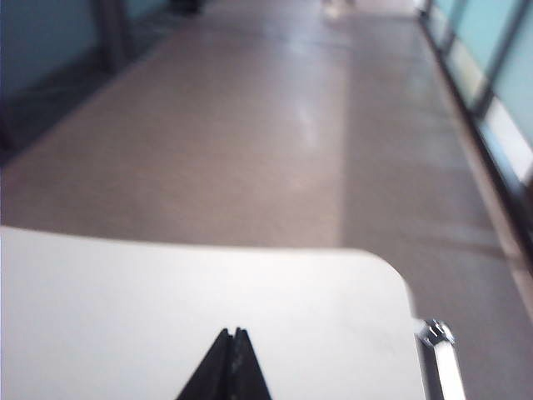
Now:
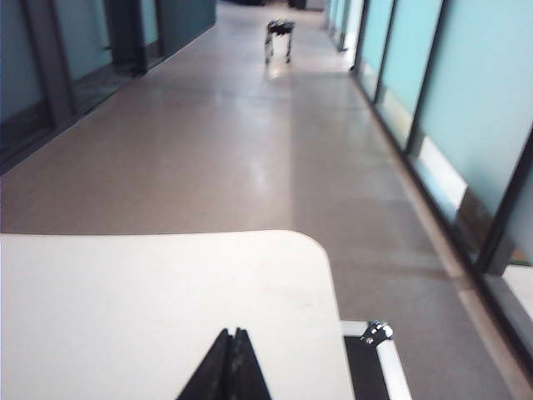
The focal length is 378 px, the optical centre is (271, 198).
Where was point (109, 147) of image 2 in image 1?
[163, 93]
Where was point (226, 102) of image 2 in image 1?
[280, 46]
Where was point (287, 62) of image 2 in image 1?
[348, 1]
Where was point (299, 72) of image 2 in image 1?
[360, 14]
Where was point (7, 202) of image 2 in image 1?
[70, 147]
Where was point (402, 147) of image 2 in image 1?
[469, 108]
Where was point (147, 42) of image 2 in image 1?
out of view
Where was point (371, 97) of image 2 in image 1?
[437, 47]
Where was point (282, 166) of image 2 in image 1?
[336, 123]
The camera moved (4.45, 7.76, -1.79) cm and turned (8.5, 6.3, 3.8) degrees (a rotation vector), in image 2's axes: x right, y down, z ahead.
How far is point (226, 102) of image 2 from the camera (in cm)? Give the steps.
Match in image 1: (280, 46)
Lens distortion: small
Without the rotation = (280, 46) rotated by (-8.5, -6.3, -3.8) degrees = (231, 108)
Parallax in y = 108 - 102 = 6 px, too small to triangulate
Depth by eye ≈ 348.3 cm
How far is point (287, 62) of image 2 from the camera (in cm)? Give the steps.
Match in image 1: (348, 1)
Lens distortion: small
Without the rotation = (348, 1) rotated by (-8.5, -6.3, -3.8) degrees = (292, 67)
Parallax in x = 292 - 287 = 5 px, too small to triangulate
Depth by eye ≈ 509.4 cm
